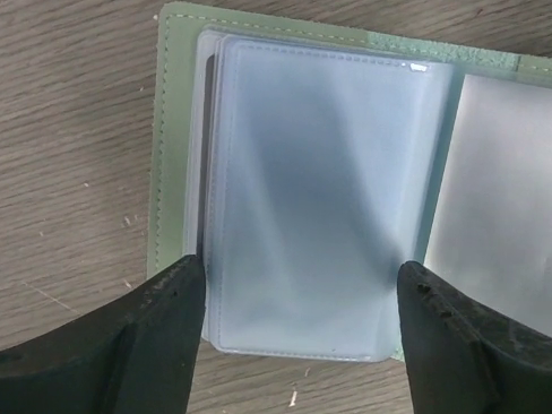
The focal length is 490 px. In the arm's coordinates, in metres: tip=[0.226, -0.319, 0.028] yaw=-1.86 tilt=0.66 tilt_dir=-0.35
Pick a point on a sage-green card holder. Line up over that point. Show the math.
Sage-green card holder: at (365, 151)
Spot straight below the gripper: (299, 272)
Offset right in the image ≈ 0.018 m
Offset up in the image ≈ 0.038 m
Image right, in the arm's axes = (cos(yaw), sin(yaw)) = (cos(-1.86), sin(-1.86)) = (-0.285, -0.958)
Image up, in the arm's axes = (-sin(yaw), cos(yaw)) = (0.958, -0.285)
Move = offset right * image right + offset up * image up = 0.018 * (-0.285, -0.958) + 0.038 * (0.958, -0.285) = (0.031, -0.028) m
Goal = tip + move = (0.226, -0.319) + (0.031, -0.028) = (0.257, -0.347) m
Distance to move = sqrt(0.031^2 + (-0.028)^2) = 0.042 m
Lined up before moving (within 0.02 m)? 0.042 >= 0.02, so no
